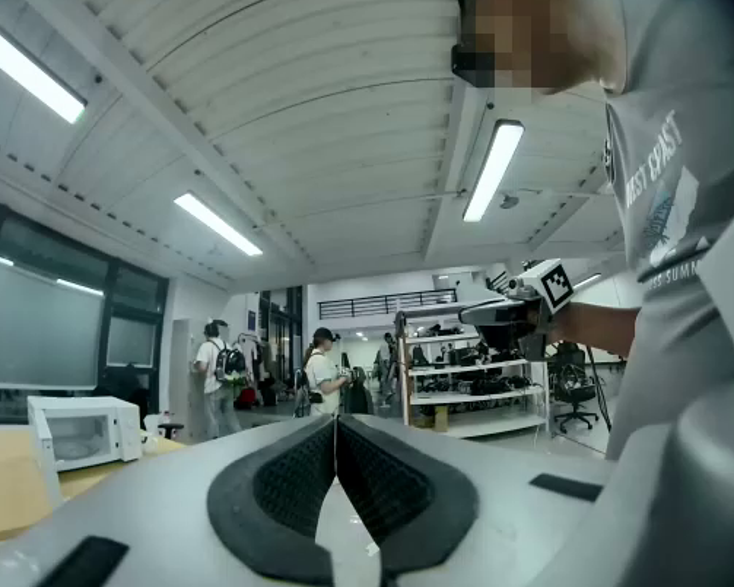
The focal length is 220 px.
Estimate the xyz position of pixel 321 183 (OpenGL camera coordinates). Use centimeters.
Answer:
(-43.1, 111.6, -206.9)

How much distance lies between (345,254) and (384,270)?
0.72 m

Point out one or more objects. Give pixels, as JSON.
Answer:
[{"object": "microwave", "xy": [86, 432]}]

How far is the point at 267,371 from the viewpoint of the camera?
4.49 meters

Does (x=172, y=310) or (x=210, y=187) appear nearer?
(x=210, y=187)

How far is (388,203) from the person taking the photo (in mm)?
2504

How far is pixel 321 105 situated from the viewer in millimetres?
1311

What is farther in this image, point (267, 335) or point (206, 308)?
point (267, 335)

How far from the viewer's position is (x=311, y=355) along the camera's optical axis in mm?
2039

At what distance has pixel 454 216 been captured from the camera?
282.0 cm

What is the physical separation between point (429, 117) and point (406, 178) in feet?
2.29

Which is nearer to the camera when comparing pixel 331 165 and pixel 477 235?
pixel 331 165

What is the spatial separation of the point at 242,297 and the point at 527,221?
560.4 centimetres

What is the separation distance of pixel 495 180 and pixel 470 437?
3002mm

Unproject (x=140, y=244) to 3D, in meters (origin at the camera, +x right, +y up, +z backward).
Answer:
(-3.083, 0.750, -2.101)

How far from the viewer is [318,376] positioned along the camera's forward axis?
6.110 ft

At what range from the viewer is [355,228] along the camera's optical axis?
2927 millimetres

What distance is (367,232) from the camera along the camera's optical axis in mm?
3061
